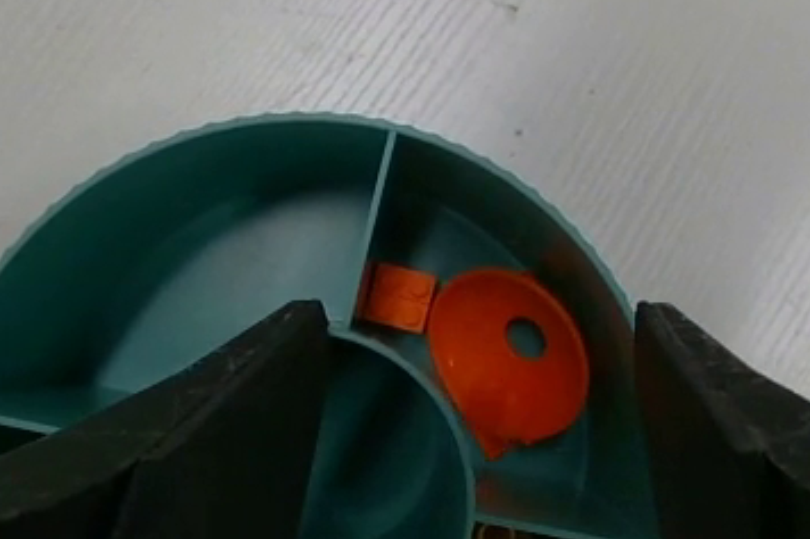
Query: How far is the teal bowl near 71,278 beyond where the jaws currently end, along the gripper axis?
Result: Approximately 0.032 metres
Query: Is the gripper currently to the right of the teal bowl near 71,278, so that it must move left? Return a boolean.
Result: True
